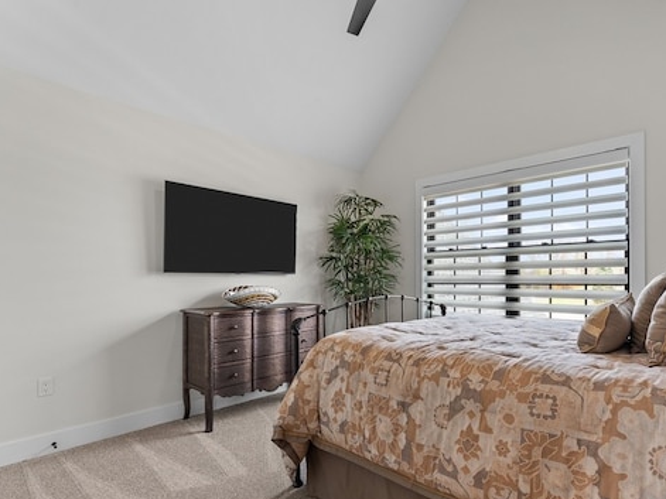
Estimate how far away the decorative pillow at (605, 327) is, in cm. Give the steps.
Edge pixels: (631, 294), (581, 352)
Physical span ≈ 30.0 cm
Apparent span = √((631 - 581)² + (352 - 294)²) = 77 px
Focal length ≈ 410 px
Distance from the camera = focal length × physical span / apparent span = 410 × 30.0 / 77 = 159.7 cm
